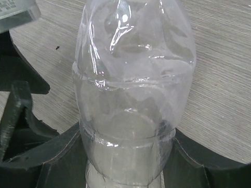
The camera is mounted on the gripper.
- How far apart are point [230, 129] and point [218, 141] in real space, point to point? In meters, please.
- 0.019 meters
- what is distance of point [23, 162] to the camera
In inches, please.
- 2.8 inches
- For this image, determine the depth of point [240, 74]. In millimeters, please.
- 248 millimeters
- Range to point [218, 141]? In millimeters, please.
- 233 millimeters
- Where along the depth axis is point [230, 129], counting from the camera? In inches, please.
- 9.2 inches
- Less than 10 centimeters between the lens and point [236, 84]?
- no
